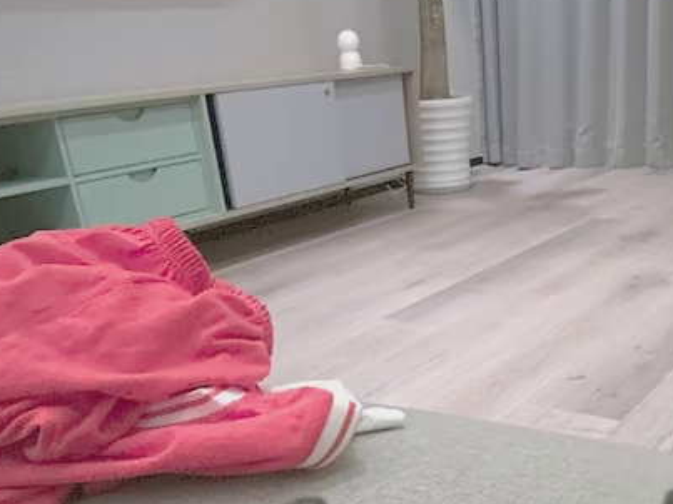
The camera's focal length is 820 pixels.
The spot at x=495, y=2 appears at a camera distance of 13.2 ft.
The camera sees the spot at x=561, y=261 at a depth of 7.5 ft.
Measured from the camera, the spot at x=169, y=199 is 7.9 ft away.
The range from the camera to the spot at x=24, y=162 is 7.5 ft.
The camera is separated from the spot at x=333, y=277 by 7.7 ft.
